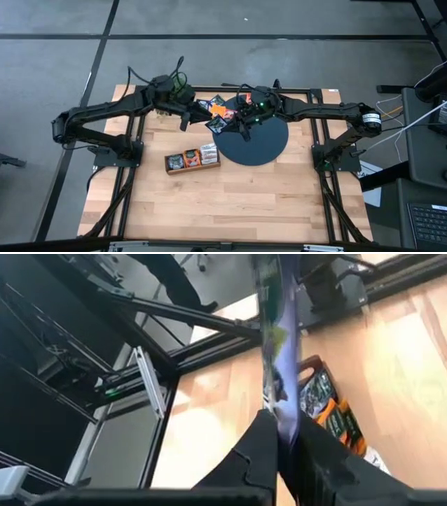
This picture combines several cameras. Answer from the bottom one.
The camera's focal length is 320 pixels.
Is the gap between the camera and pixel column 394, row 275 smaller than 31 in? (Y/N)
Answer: Y
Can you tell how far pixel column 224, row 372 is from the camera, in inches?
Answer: 24.6
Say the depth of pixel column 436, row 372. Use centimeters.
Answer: 36.6
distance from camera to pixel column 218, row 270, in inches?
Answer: 123.0
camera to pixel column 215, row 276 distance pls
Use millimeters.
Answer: 3051
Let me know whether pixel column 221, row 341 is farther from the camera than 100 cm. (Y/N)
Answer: N
